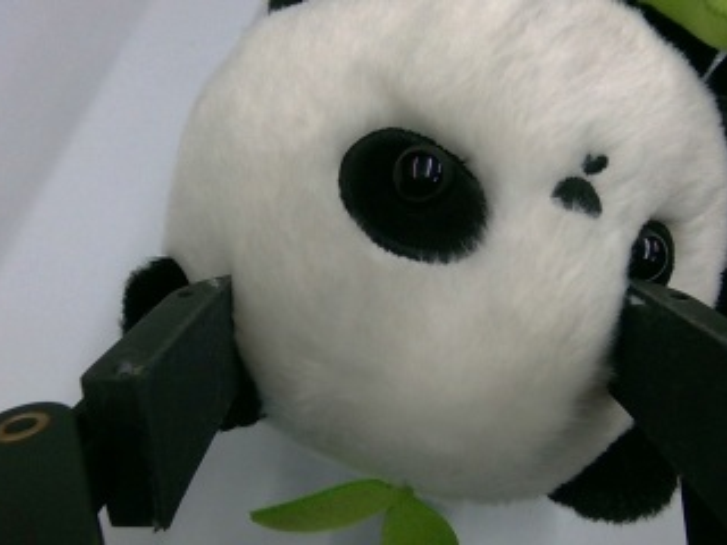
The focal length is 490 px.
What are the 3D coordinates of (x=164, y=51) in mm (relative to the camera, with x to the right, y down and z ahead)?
(-90, -101, 226)

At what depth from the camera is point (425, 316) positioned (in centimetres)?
8.1

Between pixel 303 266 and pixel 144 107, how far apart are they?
0.547 ft

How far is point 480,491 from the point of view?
0.098 meters

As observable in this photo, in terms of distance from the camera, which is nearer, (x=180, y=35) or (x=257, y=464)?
(x=257, y=464)

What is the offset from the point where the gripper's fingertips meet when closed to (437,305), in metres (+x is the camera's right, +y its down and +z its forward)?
(-0.001, -0.002, -0.033)

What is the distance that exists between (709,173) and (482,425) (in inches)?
2.41

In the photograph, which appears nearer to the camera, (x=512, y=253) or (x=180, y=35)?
(x=512, y=253)

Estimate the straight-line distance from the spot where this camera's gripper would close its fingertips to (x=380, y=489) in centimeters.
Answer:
7.4

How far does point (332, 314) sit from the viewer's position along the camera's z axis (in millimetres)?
86

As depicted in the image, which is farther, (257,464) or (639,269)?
(257,464)

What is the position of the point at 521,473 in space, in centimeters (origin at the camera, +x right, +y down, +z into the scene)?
(3.1, 3.9, 9.4)

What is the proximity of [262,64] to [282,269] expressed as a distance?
0.116ft

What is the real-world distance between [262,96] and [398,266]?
0.037m

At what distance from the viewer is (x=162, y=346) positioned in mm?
69

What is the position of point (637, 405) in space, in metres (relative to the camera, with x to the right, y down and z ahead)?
(0.047, 0.023, 0.083)

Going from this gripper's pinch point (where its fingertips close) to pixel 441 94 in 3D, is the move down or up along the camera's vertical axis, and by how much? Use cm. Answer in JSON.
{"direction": "up", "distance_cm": 3.6}

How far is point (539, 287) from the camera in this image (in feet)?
0.262

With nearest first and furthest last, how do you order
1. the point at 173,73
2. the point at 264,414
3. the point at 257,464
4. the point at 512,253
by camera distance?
the point at 512,253, the point at 264,414, the point at 257,464, the point at 173,73

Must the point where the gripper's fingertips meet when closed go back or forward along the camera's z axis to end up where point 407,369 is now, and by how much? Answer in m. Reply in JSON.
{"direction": "back", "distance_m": 0.030}

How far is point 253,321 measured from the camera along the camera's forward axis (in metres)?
0.094

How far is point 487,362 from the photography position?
0.091 meters

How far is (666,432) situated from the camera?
7.6 centimetres

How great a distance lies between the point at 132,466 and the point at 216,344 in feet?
0.088

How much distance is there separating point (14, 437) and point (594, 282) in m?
0.085

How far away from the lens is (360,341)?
0.280 ft

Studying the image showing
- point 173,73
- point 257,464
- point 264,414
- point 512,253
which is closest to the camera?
point 512,253
